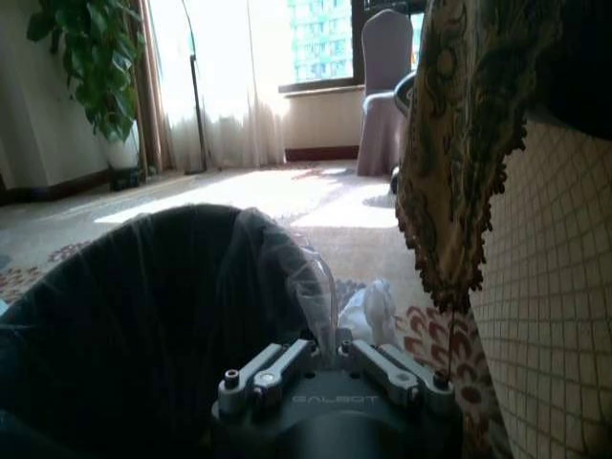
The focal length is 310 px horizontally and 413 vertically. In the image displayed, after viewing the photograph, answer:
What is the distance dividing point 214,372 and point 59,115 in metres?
3.27

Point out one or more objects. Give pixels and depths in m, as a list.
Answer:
- bin [142, 316]: 0.240 m
- linkages [381, 367]: 0.143 m

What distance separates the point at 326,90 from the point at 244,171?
93.4cm

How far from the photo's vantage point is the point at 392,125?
2.21 m

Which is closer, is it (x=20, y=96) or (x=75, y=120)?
(x=20, y=96)

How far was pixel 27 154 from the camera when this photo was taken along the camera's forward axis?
255.1 cm

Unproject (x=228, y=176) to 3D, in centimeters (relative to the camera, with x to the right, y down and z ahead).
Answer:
(-70.3, -40.0, 274.4)

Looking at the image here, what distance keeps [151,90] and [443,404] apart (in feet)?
11.45

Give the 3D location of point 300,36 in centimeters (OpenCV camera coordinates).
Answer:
(-6.7, -140.4, 290.3)

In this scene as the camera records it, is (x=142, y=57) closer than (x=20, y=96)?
No

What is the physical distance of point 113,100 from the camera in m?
2.51

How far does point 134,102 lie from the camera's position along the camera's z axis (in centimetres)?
269.5

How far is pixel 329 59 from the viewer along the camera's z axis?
2890 millimetres

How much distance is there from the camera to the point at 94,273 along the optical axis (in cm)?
22.8

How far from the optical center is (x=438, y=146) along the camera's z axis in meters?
0.31

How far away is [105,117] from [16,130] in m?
0.74

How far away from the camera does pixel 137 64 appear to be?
295.4cm

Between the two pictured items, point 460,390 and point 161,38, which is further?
point 161,38
